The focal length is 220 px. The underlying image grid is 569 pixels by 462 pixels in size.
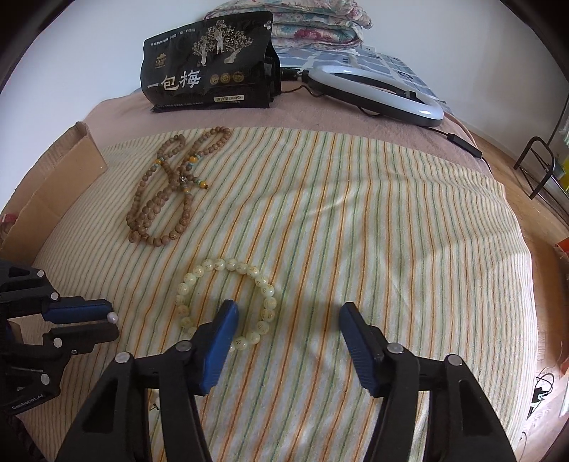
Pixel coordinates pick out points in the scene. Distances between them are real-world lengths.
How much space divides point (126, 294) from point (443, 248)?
24.0 cm

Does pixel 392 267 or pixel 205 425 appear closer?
pixel 205 425

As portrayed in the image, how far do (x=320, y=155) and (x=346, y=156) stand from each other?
0.03 metres

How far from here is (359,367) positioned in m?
0.08

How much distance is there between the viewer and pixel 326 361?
10.7cm

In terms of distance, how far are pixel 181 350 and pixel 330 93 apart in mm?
337

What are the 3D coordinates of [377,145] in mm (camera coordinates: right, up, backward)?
(97, 109, -201)

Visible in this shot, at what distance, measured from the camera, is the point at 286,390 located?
0.328 ft

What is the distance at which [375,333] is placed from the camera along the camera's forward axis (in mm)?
85

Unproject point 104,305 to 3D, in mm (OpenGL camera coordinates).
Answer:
(-128, -41, -110)

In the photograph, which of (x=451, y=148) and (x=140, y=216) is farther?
(x=451, y=148)

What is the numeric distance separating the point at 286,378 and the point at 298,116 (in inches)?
10.78

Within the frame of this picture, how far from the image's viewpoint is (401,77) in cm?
49.7

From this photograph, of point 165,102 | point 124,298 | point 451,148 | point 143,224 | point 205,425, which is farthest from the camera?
point 165,102

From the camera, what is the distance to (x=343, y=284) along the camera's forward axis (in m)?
0.13

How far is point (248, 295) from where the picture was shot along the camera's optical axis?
127 mm

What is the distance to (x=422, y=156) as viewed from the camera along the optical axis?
19.7 cm
